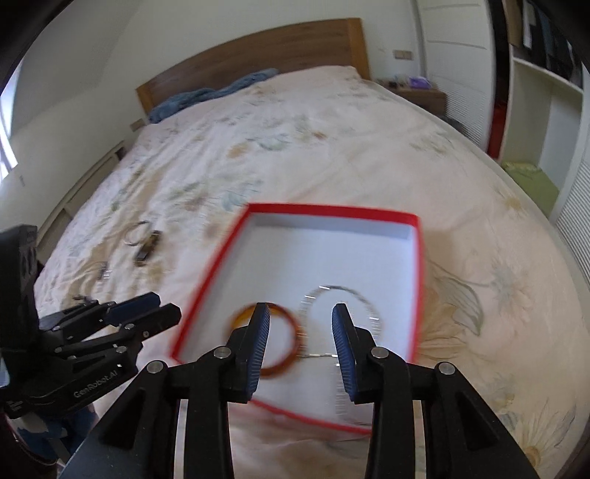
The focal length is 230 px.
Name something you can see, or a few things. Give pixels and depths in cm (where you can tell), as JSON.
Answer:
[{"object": "box", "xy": [332, 210], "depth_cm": 24.9}, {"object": "amber bangle", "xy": [280, 370]}]

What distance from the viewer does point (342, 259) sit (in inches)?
9.64

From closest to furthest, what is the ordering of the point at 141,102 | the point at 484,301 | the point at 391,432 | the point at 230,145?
the point at 391,432
the point at 484,301
the point at 230,145
the point at 141,102

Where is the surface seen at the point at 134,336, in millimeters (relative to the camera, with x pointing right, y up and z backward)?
(-109, -56, -112)

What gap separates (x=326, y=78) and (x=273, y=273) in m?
1.260

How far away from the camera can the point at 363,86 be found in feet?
2.916

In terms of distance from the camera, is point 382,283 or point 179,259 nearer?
point 382,283

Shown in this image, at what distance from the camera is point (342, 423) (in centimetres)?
14.4

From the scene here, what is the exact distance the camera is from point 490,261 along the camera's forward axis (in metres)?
0.181

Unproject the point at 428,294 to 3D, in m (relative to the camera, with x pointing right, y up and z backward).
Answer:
(0.123, -0.041, -0.191)

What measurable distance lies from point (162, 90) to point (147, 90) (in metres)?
0.158

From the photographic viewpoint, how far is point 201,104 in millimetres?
1111

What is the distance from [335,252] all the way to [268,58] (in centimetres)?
170.6

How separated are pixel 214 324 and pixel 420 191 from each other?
0.303 metres

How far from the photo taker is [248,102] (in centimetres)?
93.1

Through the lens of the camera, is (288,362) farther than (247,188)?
No

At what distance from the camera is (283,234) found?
0.932ft

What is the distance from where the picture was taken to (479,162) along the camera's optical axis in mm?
285
